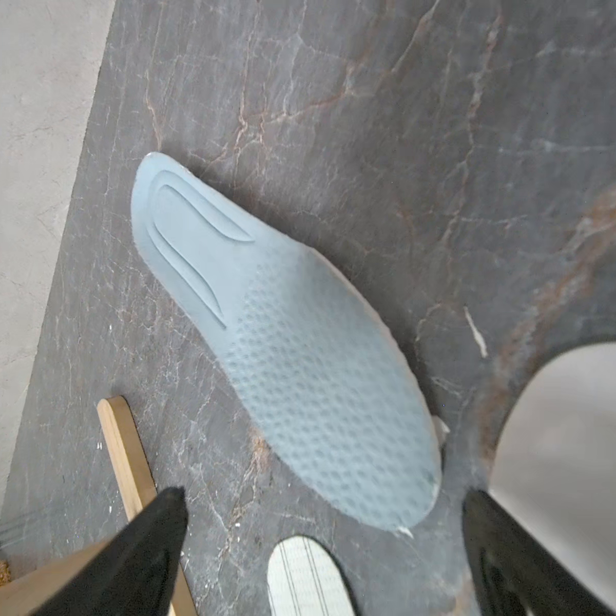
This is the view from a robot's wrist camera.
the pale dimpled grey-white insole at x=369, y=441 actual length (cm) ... 20.8
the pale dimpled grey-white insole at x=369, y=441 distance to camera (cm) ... 12.9
